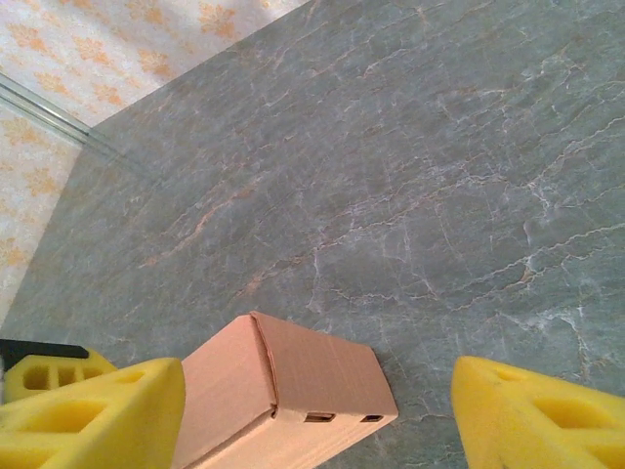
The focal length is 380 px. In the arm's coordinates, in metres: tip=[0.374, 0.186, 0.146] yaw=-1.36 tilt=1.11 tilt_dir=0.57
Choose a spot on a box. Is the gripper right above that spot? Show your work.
Box: pixel (283, 395)
Where the gripper would land: (472, 414)
Offset right in the picture ~ -0.036 m
Offset up in the picture ~ 0.002 m
Picture right, in the arm's axes = (cos(yaw), sin(yaw)) = (cos(-1.36), sin(-1.36)) = (0.209, -0.978)
Picture up, in the arm's axes = (-sin(yaw), cos(yaw)) = (0.978, 0.209)
Move = offset right * picture right + offset up * picture up = -0.036 * (0.209, -0.978) + 0.002 * (0.978, 0.209) = (-0.006, 0.036) m
Target = tip + move = (0.374, 0.186) + (-0.006, 0.036) = (0.368, 0.222) m
Distance to move = sqrt((-0.006)**2 + 0.036**2) = 0.036 m
Lined up (within 0.02 m)? 0.036 >= 0.02, so no
